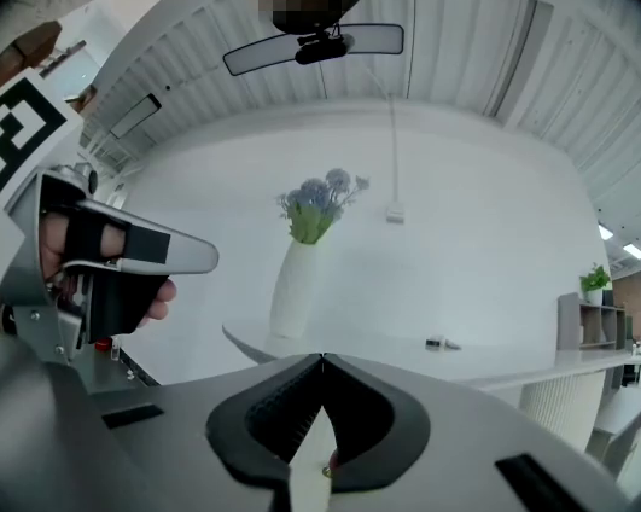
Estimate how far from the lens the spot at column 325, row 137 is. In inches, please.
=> about 47.1 inches
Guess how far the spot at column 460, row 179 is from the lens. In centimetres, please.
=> about 88.5 centimetres
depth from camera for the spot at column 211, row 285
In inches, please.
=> about 36.9 inches
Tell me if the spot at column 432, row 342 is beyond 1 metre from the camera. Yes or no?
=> no
